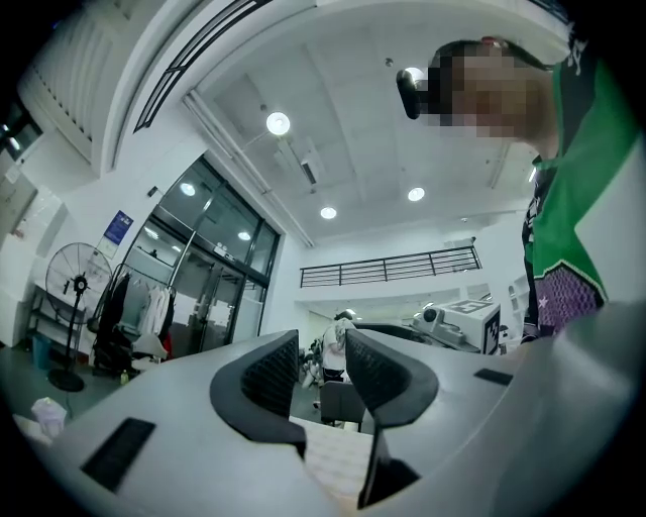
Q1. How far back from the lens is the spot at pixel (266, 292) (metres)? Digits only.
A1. 4.72

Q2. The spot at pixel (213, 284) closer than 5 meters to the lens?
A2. yes

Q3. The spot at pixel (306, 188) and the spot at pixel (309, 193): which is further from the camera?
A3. spot at pixel (309, 193)

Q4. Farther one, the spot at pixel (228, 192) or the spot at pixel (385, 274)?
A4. spot at pixel (385, 274)

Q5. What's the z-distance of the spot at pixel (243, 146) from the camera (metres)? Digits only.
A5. 3.27

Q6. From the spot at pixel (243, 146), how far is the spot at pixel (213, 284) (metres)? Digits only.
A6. 3.57

